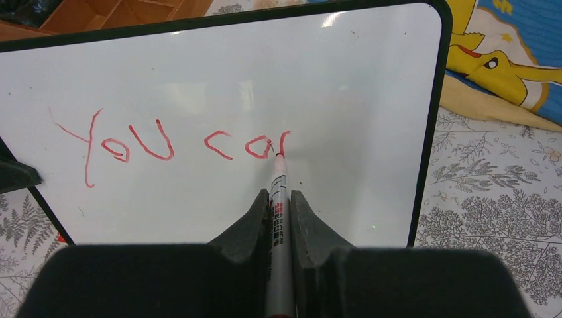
<question>Does the marker at x=278, y=192 fall at a range of less than 300 millimeters from the camera? Answer yes or no.</question>
<answer>yes</answer>
<question>hey which is further back, the spot at x=305, y=122 or the spot at x=267, y=24</question>
<answer>the spot at x=305, y=122</answer>
<question>Distance between the marker at x=278, y=192 and the spot at x=167, y=112 please</question>
<answer>roughly 97 millimeters</answer>
<question>What's the depth to the spot at x=167, y=112?</question>
<answer>roughly 187 millimeters</answer>
